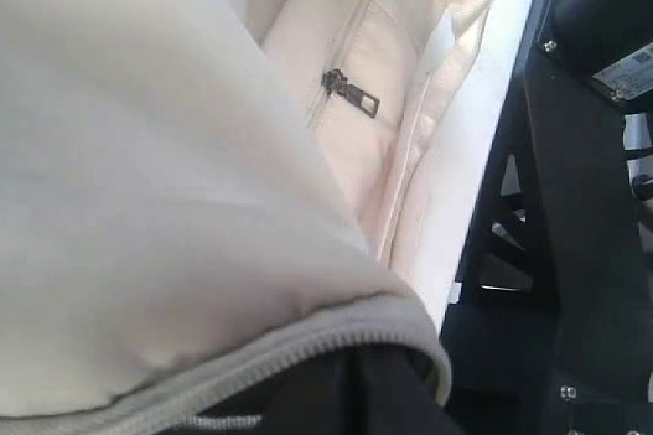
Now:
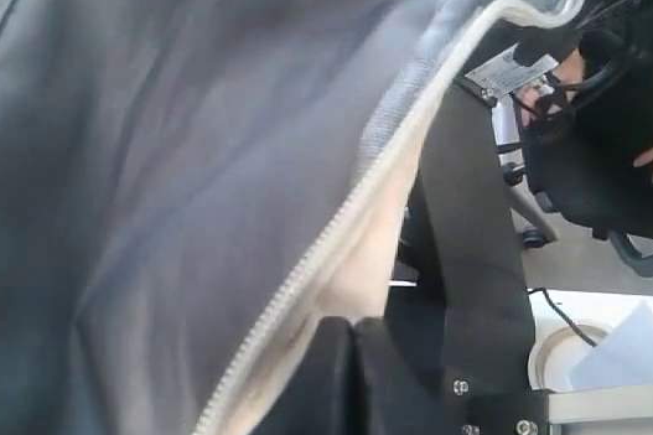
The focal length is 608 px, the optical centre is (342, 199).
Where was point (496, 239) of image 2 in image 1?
[618, 248]
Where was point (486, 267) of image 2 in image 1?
[605, 276]
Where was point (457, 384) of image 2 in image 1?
[564, 390]
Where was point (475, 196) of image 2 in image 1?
[597, 201]
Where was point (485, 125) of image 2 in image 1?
[612, 127]
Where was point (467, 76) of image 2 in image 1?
[595, 76]
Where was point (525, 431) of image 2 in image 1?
out of view
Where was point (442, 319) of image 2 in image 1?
[554, 326]
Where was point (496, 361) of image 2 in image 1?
[611, 376]
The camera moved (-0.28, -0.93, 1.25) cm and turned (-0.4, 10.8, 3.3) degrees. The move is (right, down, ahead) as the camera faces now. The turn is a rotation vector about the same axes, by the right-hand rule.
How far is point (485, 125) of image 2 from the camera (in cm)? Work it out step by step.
Same point in image 1: (612, 127)
Lens distortion: small
With the camera's turn undone = (612, 127) rotated by (0.4, -10.8, -3.3) degrees = (480, 116)
Disparity in y = 116 - 125 = -9 px, too small to triangulate
Depth by eye ≈ 52.1 cm
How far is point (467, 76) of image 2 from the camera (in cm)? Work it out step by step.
Same point in image 1: (595, 76)
Lens distortion: small
With the camera's turn undone = (595, 76) rotated by (0.4, -10.8, -3.3) degrees = (462, 68)
Disparity in y = 68 - 76 = -8 px, too small to triangulate
Depth by eye ≈ 49.6 cm
